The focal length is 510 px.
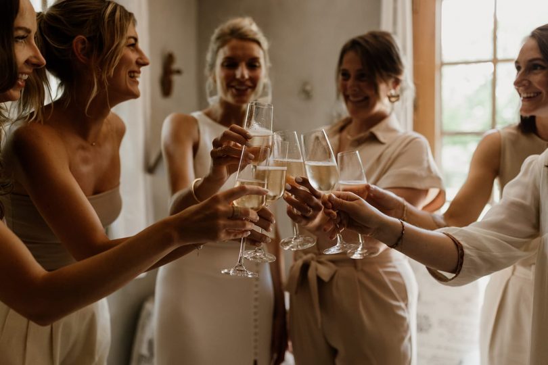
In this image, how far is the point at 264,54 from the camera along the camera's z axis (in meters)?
2.20

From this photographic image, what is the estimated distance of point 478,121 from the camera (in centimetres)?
306

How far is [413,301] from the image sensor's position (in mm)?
1867

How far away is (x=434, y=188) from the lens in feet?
6.17

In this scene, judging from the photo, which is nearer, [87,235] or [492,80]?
[87,235]

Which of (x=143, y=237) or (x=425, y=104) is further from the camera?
(x=425, y=104)

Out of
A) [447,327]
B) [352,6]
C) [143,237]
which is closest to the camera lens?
[143,237]

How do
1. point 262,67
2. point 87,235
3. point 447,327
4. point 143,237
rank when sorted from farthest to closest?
1. point 447,327
2. point 262,67
3. point 87,235
4. point 143,237

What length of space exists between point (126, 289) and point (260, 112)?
1842 millimetres

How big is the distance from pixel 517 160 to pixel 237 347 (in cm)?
125

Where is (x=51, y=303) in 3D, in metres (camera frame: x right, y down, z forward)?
(-0.45, 0.25, 1.04)

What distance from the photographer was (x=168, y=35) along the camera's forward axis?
10.5ft

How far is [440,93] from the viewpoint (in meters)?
3.12

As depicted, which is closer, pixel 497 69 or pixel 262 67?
pixel 262 67

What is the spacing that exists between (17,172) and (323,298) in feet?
3.56

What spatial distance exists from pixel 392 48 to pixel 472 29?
1.32m

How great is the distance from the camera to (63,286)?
105 centimetres

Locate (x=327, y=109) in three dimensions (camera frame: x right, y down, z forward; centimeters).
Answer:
(35, -48, 335)

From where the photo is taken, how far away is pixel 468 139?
3104 mm

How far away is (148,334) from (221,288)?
3.13ft

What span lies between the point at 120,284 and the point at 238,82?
46.4 inches

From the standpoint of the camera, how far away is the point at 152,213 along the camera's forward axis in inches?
114

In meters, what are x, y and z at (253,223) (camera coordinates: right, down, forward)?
(-0.04, 0.09, 1.08)
